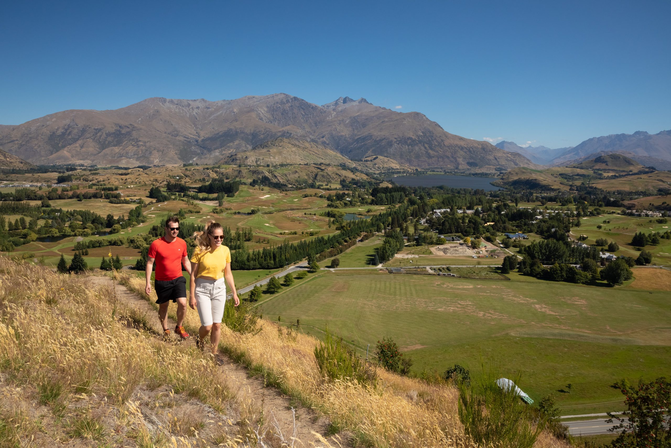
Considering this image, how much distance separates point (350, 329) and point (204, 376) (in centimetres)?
4676

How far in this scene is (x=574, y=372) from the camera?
38188mm

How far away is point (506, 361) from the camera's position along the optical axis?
4016 cm

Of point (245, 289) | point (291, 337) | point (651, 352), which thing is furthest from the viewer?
point (245, 289)

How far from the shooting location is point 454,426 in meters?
4.81

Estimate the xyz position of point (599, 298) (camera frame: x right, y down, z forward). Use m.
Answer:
(52.77, 14.77, 66.50)

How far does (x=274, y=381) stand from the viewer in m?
5.88

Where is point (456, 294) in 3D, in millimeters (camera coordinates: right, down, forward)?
(24275, 13984, 66500)

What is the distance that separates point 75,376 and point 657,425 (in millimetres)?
17796

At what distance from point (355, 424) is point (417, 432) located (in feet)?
2.76

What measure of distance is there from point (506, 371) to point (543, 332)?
1788 cm

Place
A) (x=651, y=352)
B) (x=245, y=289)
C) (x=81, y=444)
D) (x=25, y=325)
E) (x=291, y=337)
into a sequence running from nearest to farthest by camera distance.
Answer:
(x=81, y=444)
(x=25, y=325)
(x=291, y=337)
(x=651, y=352)
(x=245, y=289)

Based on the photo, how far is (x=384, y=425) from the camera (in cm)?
450

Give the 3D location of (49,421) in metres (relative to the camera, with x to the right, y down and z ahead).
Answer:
(-3.11, 2.14, 3.62)

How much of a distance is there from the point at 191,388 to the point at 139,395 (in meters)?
0.65

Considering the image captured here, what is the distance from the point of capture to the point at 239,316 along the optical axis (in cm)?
961

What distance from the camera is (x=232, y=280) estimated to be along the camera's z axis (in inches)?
308

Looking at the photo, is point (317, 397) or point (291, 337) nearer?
point (317, 397)

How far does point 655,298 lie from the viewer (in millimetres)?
67000

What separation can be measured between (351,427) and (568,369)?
46.0 metres

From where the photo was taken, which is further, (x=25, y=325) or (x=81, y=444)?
(x=25, y=325)

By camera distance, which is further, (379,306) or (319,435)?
(379,306)

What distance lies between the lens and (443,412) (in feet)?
17.6
